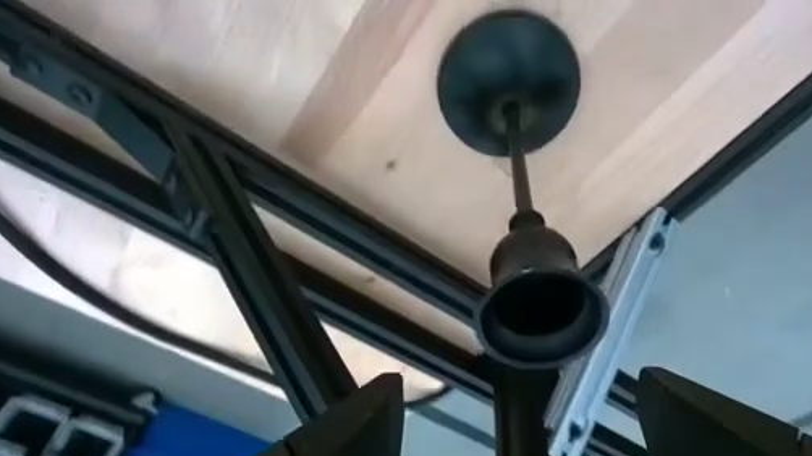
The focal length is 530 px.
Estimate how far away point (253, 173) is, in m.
0.283
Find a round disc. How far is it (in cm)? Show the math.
Position in the image: (508, 63)
Edge pixels: (437, 87), (579, 76)
Apparent span = √((579 - 437)² + (87 - 76)²) = 142 px
Real span ≈ 7.0 cm
Depth = focal length × real span / apparent span = 530 × 7.0 / 142 = 26.1 cm
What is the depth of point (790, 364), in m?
0.403
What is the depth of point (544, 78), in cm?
25.1
